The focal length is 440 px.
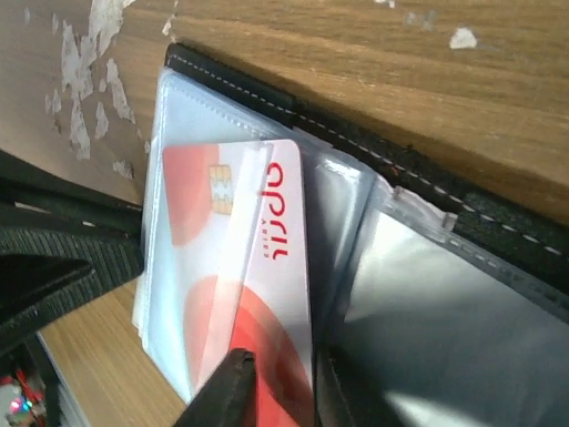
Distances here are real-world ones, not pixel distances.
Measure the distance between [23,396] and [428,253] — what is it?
0.428 meters

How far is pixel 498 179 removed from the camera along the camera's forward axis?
6.6cm

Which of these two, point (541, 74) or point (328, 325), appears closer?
point (541, 74)

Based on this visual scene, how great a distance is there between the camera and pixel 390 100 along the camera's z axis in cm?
7.8

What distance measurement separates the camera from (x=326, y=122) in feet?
0.287

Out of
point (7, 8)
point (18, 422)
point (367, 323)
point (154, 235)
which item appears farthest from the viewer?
point (18, 422)

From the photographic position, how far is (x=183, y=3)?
12.4 cm

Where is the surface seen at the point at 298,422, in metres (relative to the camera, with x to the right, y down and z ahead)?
(0.003, 0.044, 0.090)

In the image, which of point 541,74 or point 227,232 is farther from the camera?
point 227,232

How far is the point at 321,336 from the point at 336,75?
5.2cm

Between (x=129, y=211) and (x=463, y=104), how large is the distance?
0.114m

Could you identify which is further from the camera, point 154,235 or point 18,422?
point 18,422

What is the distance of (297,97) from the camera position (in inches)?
3.74

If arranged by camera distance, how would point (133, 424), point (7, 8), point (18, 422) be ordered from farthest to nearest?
point (18, 422)
point (7, 8)
point (133, 424)

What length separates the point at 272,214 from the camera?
8.6 cm

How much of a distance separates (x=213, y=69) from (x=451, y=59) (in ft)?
0.211

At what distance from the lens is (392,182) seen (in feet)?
0.245

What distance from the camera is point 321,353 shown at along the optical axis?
87 mm

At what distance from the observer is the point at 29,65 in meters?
0.256

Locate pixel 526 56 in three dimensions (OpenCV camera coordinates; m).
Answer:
(0.034, -0.022, 0.061)

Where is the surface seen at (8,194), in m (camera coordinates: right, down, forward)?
(-0.091, -0.006, 0.142)

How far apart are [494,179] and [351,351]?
41 mm

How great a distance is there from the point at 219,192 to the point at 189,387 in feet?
0.203
